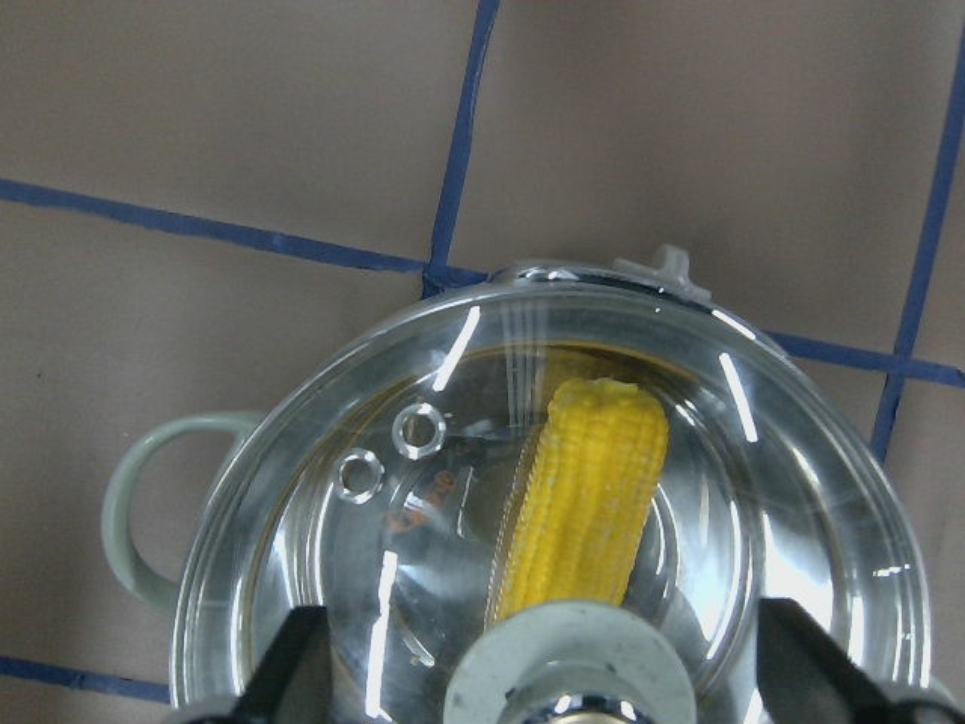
How far away is the corn located at <596, 483> from the hand's fingertips (millimeters)? Roughly is fine. Answer: 107
How far is the lid located at <379, 545> from the end of the gripper fingers (millimeters)? Roughly is fine. Answer: 153
